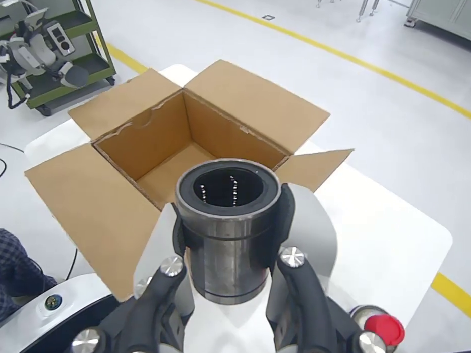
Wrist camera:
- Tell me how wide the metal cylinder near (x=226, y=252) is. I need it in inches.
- 1.6 inches
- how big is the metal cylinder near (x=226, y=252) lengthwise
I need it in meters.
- 0.077 meters
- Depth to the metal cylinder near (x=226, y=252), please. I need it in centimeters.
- 10.8 centimeters
